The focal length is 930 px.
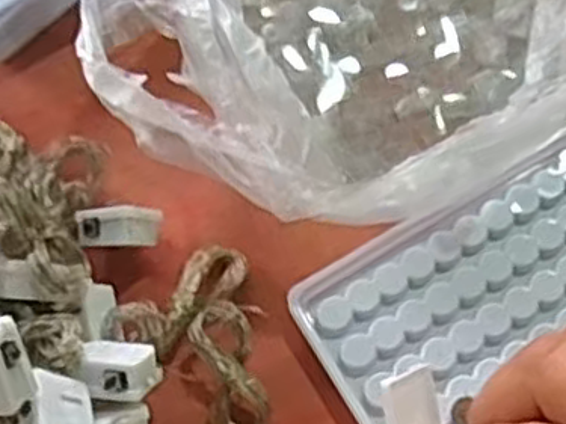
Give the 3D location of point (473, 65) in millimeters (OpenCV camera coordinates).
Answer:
(77, -58, 367)

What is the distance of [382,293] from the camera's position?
1.083 feet

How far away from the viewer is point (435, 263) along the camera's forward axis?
33.3cm

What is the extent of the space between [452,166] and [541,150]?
46mm

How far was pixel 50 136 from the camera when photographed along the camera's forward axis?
37.0cm

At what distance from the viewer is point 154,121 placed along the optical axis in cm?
31.1

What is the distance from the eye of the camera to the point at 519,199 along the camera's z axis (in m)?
0.339

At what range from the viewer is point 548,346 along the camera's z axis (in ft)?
0.782

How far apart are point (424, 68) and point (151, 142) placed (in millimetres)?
119

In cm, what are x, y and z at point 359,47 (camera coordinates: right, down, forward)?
(3.2, -6.6, 37.2)

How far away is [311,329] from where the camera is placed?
1.078 ft

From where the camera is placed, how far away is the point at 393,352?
0.324 m

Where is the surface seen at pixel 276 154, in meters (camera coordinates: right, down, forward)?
(-0.001, -0.019, 0.306)

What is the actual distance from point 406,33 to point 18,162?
157 mm

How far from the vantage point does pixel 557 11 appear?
1.157 feet
